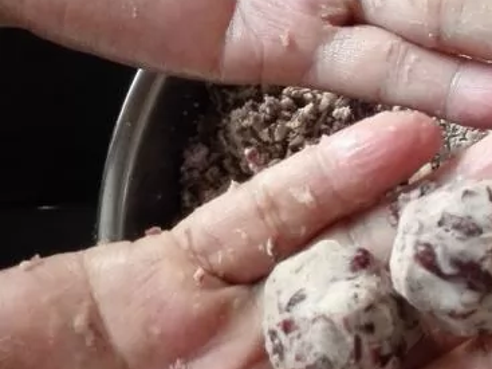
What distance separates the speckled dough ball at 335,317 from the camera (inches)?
Roughly 12.3 in.
